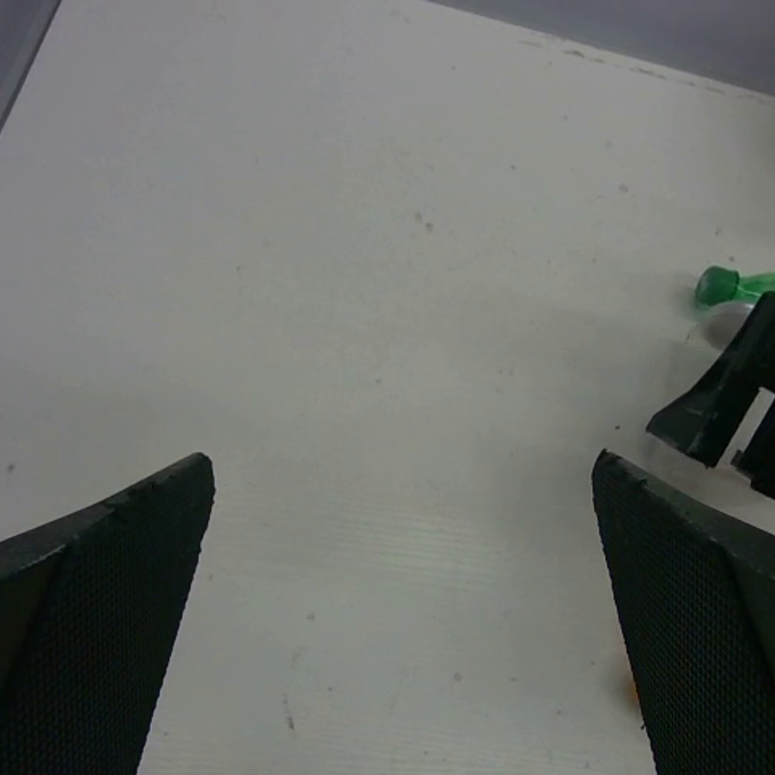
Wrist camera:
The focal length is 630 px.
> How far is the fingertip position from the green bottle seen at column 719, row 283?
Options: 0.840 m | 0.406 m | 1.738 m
0.406 m
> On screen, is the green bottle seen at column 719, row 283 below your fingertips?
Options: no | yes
no
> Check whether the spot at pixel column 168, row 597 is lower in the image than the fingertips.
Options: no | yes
yes
